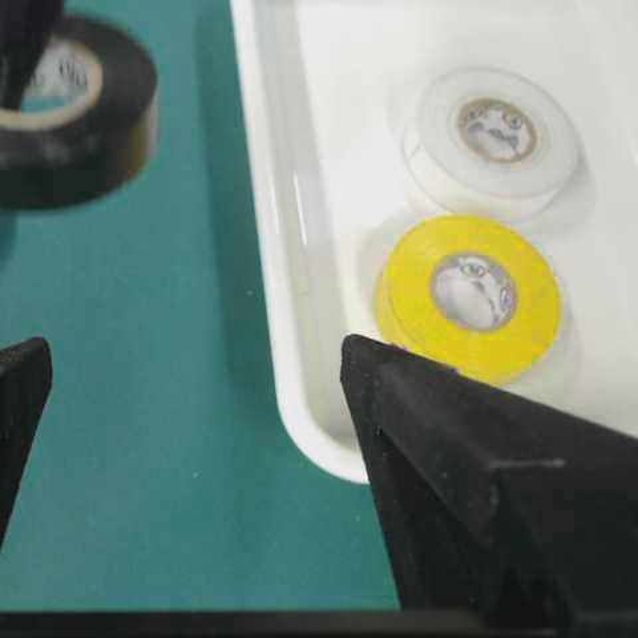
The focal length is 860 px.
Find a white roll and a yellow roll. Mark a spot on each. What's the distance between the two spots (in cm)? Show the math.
White roll: pixel (492, 133), depth ≈ 39.6 cm
Yellow roll: pixel (468, 299), depth ≈ 36.1 cm
Offset in the image plane ≈ 8.1 cm
Depth offset = 39.6 − 36.1 = 3.5 cm
Distance = √(offset in the image plane² + depth offset²) = √(8.1² + 3.5²) = 8.8 cm
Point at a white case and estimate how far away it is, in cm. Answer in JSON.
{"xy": [286, 266], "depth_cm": 32.8}
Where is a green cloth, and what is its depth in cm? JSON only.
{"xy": [161, 400], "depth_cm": 33.7}
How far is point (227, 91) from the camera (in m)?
0.406
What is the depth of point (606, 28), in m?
0.442
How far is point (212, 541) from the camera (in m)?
0.315
